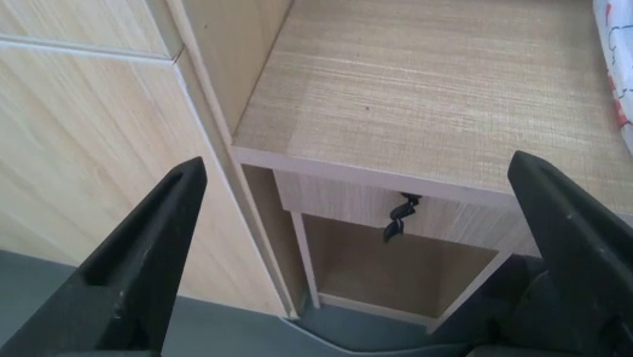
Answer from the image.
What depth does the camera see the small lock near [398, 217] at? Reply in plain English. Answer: Its depth is about 36.2 cm.
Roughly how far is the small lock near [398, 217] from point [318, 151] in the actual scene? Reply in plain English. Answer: 9.6 cm
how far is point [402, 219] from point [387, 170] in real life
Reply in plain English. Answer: Best guess: 9.7 cm.
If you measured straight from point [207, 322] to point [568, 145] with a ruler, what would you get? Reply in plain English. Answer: About 84.7 cm apart.
